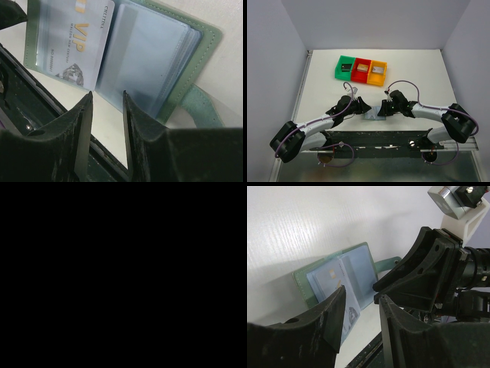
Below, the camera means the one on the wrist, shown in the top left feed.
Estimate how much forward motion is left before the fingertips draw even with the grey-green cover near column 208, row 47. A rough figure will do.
1 cm

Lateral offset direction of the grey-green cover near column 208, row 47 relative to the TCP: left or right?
Right

